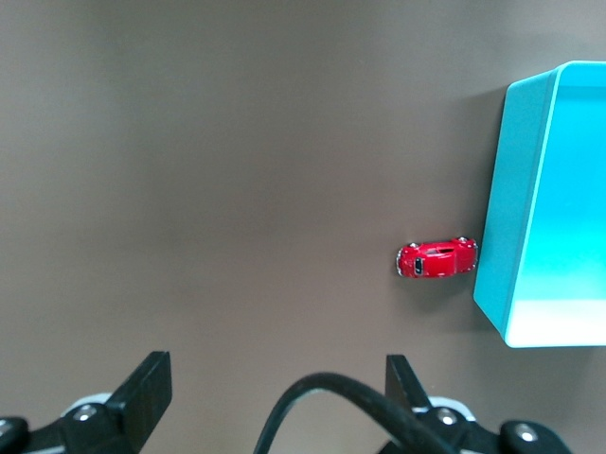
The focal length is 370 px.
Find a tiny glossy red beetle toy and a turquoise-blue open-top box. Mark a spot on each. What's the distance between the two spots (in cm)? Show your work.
Tiny glossy red beetle toy: pixel (436, 260), depth ≈ 38.5 cm
Turquoise-blue open-top box: pixel (516, 213), depth ≈ 35.1 cm
Gap across the image ≈ 8.2 cm
Depth gap = 38.5 - 35.1 = 3.4 cm
Straight-line distance = √(gap across the image² + depth gap²) = √(8.2² + 3.4²) = 8.9 cm
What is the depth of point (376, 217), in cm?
41.8
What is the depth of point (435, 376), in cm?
48.1
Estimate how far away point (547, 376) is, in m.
0.489
